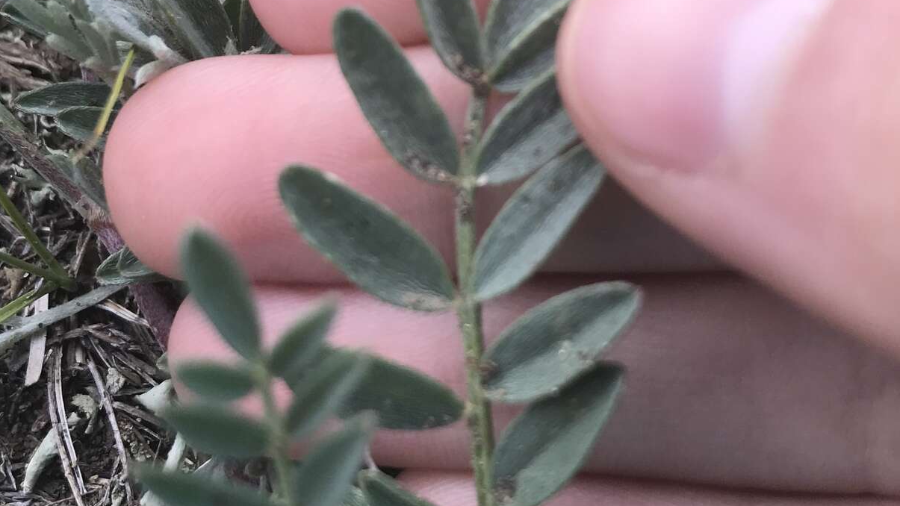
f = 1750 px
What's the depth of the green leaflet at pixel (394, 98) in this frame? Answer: It's 147 millimeters away.
